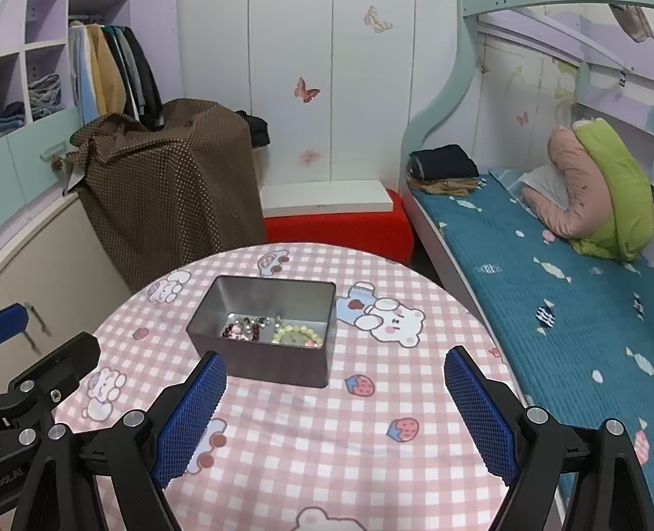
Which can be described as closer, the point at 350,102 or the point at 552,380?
the point at 552,380

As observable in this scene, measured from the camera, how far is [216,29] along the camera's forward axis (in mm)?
1088

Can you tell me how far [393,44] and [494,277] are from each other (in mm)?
1183

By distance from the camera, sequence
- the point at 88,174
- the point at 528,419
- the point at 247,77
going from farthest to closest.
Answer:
1. the point at 247,77
2. the point at 88,174
3. the point at 528,419

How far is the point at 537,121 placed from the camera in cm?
136.0

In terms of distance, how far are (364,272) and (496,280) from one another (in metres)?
0.631

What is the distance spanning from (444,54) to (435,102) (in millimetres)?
276

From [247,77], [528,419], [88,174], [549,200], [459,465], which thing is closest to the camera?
[528,419]

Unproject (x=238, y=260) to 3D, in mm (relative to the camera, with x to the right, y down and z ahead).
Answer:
(-147, -9, 495)

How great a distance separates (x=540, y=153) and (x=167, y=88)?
2.138 meters

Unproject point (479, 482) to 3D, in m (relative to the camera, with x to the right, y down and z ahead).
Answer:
(0.139, 0.197, 0.201)

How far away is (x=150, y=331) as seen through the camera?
368 millimetres

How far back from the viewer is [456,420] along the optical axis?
0.260 m

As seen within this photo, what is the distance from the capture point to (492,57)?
3.869ft

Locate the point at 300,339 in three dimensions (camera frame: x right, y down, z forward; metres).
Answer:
(-0.030, 0.085, 0.348)

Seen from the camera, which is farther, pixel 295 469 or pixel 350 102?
pixel 350 102

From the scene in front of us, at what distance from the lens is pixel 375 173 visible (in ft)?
5.287

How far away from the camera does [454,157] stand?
133.6cm

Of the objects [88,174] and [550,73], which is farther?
[550,73]

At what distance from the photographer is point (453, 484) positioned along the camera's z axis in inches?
8.09

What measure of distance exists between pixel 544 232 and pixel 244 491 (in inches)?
55.58

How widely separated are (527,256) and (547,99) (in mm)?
1153

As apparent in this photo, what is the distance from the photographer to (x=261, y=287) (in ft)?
1.160
